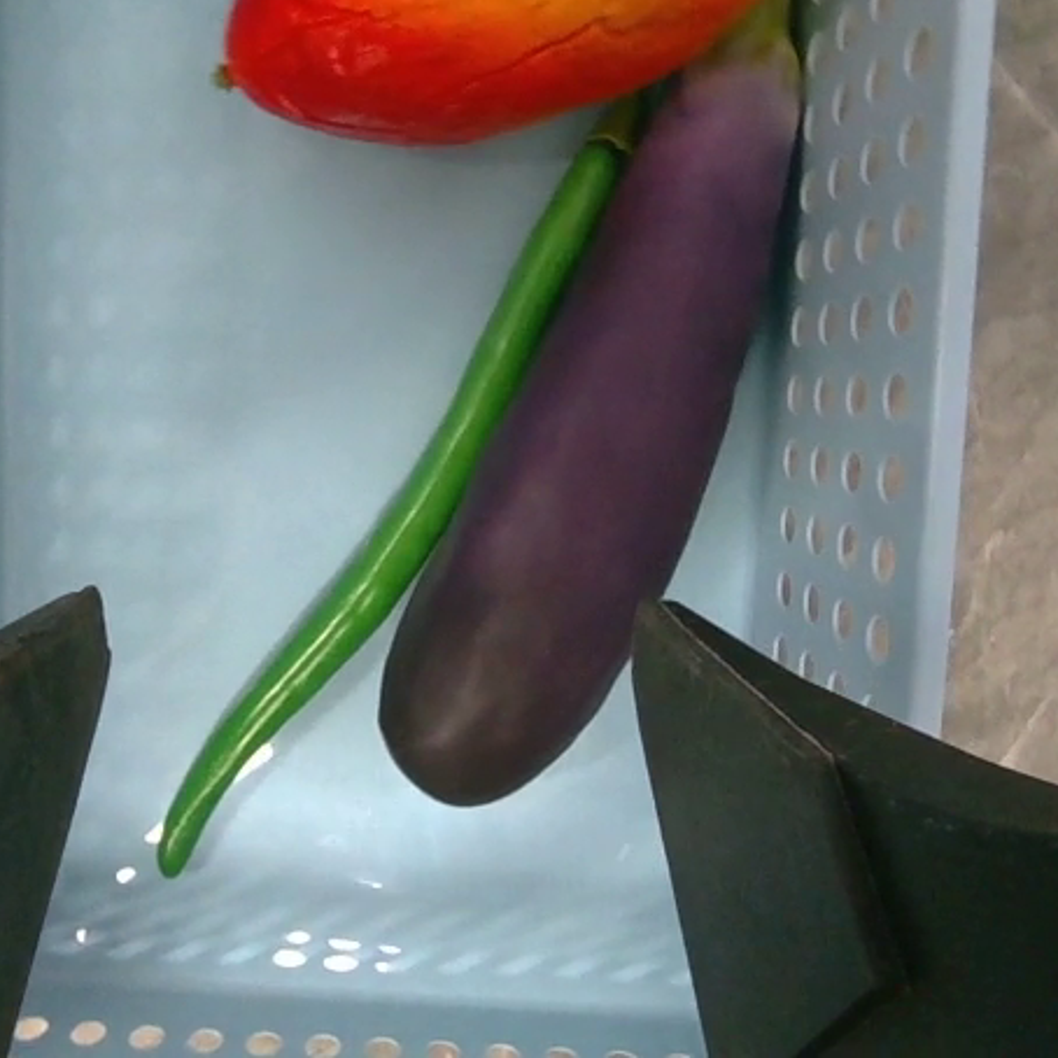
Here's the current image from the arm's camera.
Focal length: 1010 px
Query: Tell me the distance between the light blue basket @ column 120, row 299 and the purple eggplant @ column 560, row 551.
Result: 12.7 centimetres.
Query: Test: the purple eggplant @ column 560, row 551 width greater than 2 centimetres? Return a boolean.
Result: True
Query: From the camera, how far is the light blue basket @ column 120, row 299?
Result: 25.3 centimetres.
